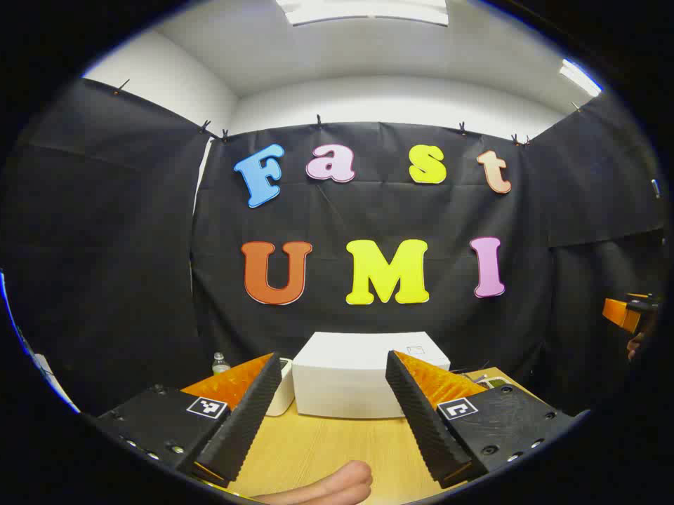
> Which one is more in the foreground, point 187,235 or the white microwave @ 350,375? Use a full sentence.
Out of point 187,235 and the white microwave @ 350,375, closest to the camera is the white microwave @ 350,375.
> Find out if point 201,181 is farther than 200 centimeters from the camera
no
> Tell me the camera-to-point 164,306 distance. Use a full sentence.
The estimated depth of point 164,306 from the camera is 72.1 centimeters.
